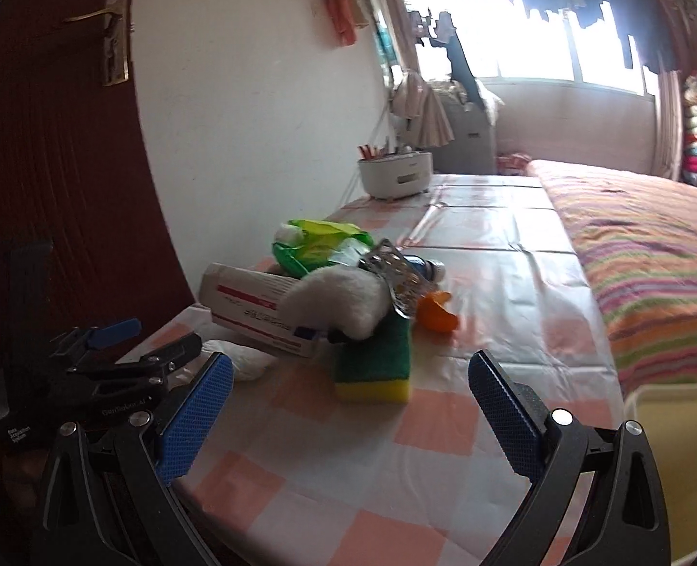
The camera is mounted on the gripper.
1. Need depth of the spot at pixel 525,138 from the camera. Tell me briefly.
The camera sees the spot at pixel 525,138 at a depth of 2.021 metres.
2. Need depth of the spot at pixel 193,105 from the camera. Tell me briefly.
The camera sees the spot at pixel 193,105 at a depth of 0.564 metres.
3. Need depth of the spot at pixel 419,467 from the camera. Tell me briefly.
The camera sees the spot at pixel 419,467 at a depth of 0.166 metres.
4. Need depth of the spot at pixel 135,341 from the camera. Tell me briefly.
The camera sees the spot at pixel 135,341 at a depth of 0.402 metres.
5. Need depth of the spot at pixel 196,463 from the camera. Tell me briefly.
The camera sees the spot at pixel 196,463 at a depth of 0.182 metres.
6. Need depth of the spot at pixel 155,155 from the camera. Tell me briefly.
The camera sees the spot at pixel 155,155 at a depth of 0.516 metres.
